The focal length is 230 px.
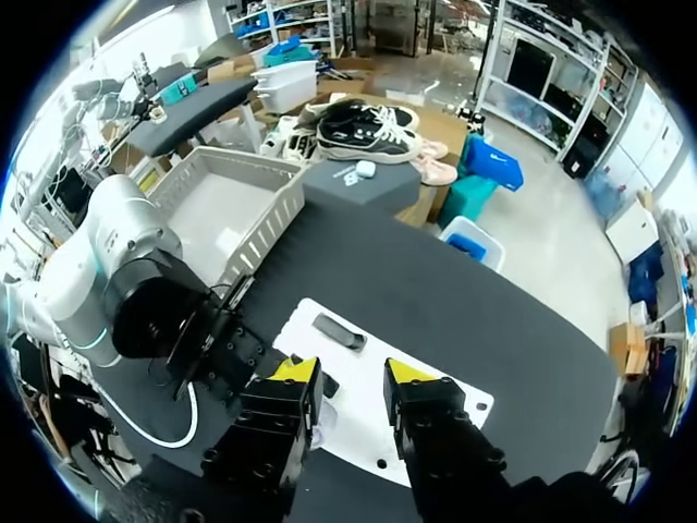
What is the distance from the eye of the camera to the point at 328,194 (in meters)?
0.393

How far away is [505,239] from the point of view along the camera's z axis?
121.4 centimetres

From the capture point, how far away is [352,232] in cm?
35.5

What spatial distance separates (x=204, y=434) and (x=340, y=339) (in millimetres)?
268

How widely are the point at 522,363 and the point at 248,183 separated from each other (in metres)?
0.589

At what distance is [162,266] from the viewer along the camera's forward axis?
0.393 ft

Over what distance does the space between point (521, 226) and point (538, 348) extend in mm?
1394

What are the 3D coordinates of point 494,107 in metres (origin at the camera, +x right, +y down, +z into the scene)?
(1.713, -2.017, 1.834)

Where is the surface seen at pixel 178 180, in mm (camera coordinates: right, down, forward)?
(-403, -215, 382)

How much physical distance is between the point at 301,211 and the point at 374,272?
16.8 cm

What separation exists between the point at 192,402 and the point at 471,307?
17.28 inches

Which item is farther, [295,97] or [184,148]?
[295,97]

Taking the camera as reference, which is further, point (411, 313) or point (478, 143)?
point (478, 143)

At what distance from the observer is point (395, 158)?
0.567 m

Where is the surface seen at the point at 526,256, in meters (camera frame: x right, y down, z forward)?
(1.104, -0.109, 1.162)

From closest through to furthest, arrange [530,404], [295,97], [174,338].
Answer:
1. [174,338]
2. [530,404]
3. [295,97]

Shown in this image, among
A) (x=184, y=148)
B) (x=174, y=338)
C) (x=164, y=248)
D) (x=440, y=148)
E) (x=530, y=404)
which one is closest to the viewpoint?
(x=174, y=338)

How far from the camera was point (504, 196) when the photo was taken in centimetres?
136.5

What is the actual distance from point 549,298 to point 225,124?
2.966 m

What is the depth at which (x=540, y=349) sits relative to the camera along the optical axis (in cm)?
25.8

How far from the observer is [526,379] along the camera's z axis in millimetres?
243

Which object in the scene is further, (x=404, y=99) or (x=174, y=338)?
(x=404, y=99)

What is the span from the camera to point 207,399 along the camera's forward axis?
0.823ft
